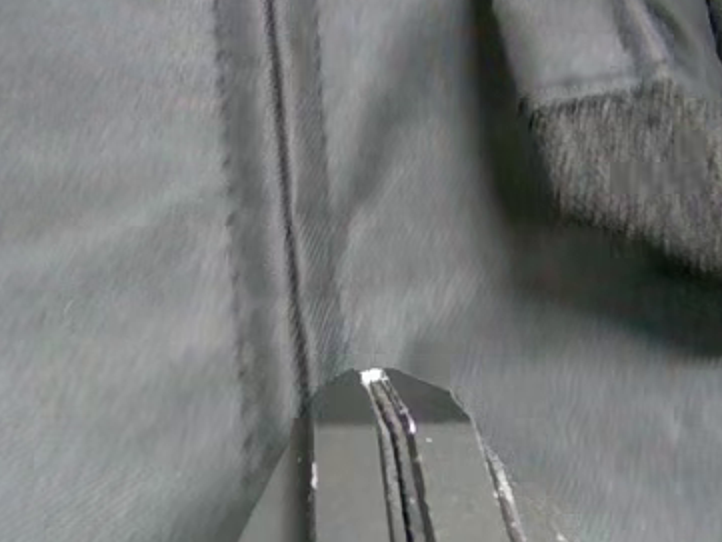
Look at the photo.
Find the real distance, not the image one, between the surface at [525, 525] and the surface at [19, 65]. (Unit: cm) Approx. 9.5 centimetres
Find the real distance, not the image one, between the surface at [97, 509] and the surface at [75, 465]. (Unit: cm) Approx. 0.6 centimetres
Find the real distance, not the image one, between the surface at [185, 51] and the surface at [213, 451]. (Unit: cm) Approx. 6.0 centimetres
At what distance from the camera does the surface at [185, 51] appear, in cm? Approx. 11.8 centimetres
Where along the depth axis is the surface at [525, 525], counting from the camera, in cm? Approx. 6.7 centimetres
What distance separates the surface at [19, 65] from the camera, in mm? Approx. 115 millimetres
